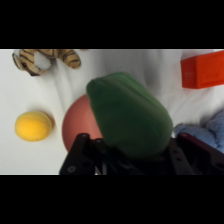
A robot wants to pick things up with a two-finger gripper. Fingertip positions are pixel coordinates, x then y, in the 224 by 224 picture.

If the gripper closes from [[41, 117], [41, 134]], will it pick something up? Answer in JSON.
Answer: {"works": false, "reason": "too_narrow"}

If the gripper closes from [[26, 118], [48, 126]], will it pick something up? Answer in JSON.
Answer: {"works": false, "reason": "too_narrow"}

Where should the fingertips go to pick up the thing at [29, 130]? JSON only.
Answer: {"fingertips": [[25, 106], [48, 142]]}

